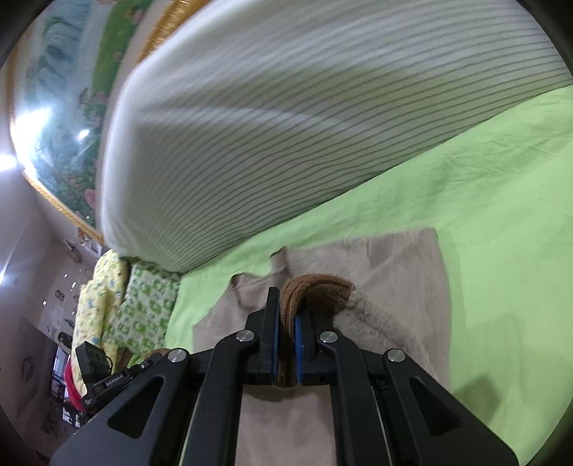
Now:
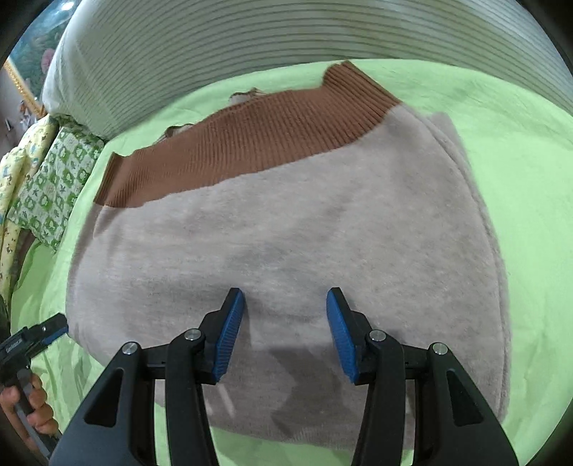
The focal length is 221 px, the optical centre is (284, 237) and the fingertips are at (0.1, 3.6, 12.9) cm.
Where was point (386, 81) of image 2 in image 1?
[378, 208]
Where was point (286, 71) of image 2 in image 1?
[303, 220]
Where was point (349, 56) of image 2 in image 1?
[345, 187]
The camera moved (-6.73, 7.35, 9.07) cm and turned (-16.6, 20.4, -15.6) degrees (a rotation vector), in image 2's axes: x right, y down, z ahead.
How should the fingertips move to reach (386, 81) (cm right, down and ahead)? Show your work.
Same point in image 1: (378, 208)
Lens distortion: too large to triangulate
Estimated depth ≈ 16.7 cm
Right of the camera ≈ 10.5 cm
Down from the camera ≈ -16.0 cm
From the fingertips = (right, down, depth) − fingertips = (10.5, -16.0, 16.7) − (0.1, 3.6, 12.9) = (10.4, -19.6, 3.8) cm
Between the fingers? no
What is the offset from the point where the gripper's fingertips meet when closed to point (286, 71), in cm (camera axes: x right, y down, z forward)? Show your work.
Same point in image 1: (303, 220)
Lens distortion: too large to triangulate
Estimated depth ≈ 21.0 cm
Right of the camera ≈ 0.2 cm
Down from the camera ≈ -19.9 cm
From the fingertips = (right, down, depth) − fingertips = (0.2, -19.9, 21.0) − (0.1, 3.6, 12.9) = (0.1, -23.5, 8.1) cm
Between the fingers? no
